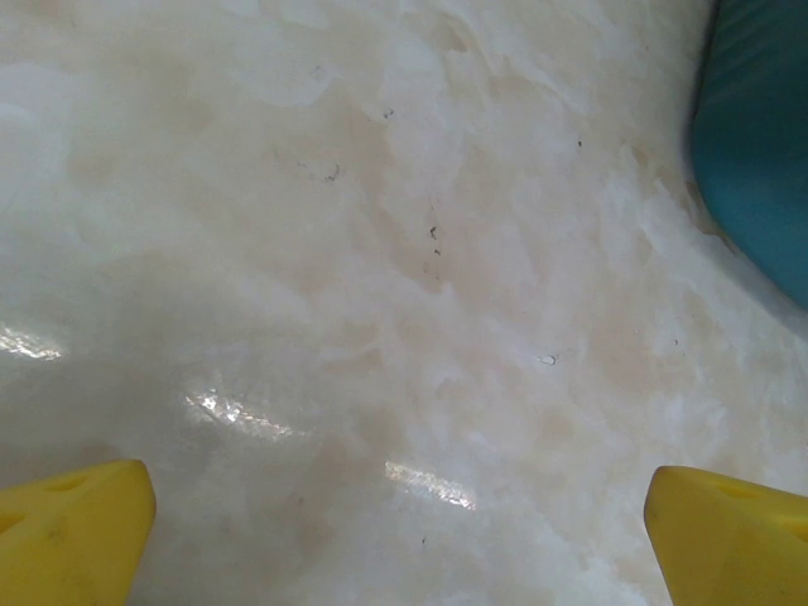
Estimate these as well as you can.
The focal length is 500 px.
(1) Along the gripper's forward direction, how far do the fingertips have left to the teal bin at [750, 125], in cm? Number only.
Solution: 13.2
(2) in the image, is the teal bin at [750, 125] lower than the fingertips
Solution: No.
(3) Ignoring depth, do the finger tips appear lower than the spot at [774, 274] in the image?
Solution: Yes.
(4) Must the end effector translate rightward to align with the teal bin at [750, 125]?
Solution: Yes.
